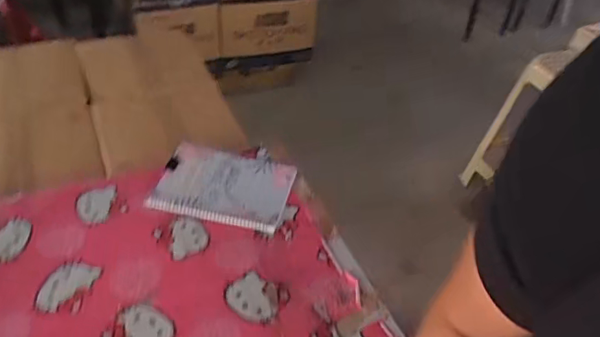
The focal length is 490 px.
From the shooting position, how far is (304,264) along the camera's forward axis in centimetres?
75.0

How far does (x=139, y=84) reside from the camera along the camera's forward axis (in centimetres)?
109.1

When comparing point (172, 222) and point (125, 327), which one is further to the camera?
point (172, 222)

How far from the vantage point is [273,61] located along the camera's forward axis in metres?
2.352

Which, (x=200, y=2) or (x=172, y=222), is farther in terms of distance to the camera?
(x=200, y=2)

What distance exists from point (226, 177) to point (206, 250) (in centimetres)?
14.7

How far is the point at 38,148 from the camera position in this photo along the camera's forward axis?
1061 millimetres

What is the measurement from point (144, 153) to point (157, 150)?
0.030 m

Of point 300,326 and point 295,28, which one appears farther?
point 295,28

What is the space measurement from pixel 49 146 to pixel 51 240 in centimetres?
40.0

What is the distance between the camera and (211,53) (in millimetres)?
2181

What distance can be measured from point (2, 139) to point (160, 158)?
0.322 m

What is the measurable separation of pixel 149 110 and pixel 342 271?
0.632m

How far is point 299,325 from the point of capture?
666mm

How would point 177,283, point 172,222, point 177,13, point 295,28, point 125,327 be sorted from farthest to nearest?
point 295,28 > point 177,13 > point 172,222 > point 177,283 > point 125,327

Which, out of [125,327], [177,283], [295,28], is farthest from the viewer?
[295,28]

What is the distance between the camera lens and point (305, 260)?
2.487ft

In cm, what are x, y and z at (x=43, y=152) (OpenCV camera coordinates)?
(-55.3, -3.4, 107.1)

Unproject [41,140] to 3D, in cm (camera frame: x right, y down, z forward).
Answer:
(-55.2, -6.1, 105.8)

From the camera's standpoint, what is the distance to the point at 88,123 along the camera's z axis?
108.5 centimetres

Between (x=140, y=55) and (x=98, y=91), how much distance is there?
0.118 metres

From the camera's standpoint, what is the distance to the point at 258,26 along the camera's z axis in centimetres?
214.8

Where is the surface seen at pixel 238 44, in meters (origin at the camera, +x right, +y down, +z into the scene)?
(-0.274, -0.550, 2.187)
